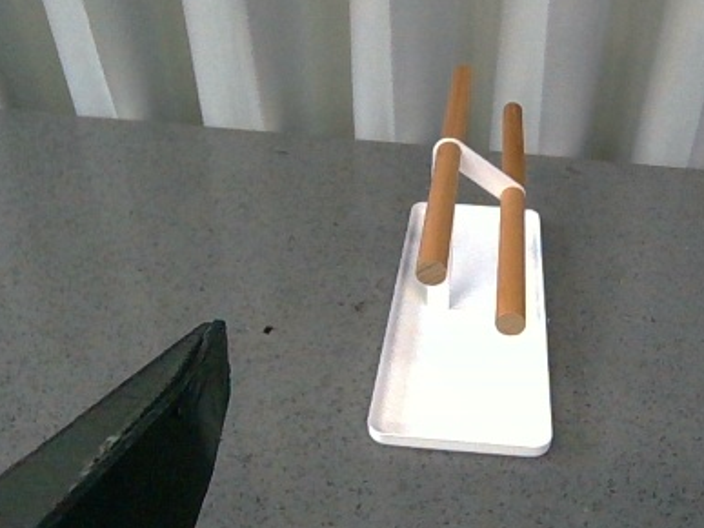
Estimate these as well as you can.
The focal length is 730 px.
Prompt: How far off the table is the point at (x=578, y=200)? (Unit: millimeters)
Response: roughly 0 mm

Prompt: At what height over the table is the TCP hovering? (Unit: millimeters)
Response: roughly 268 mm

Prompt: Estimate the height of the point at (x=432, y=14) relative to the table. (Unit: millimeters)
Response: roughly 136 mm

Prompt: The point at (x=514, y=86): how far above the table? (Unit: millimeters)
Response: roughly 73 mm

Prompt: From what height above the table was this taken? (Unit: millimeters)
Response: roughly 339 mm

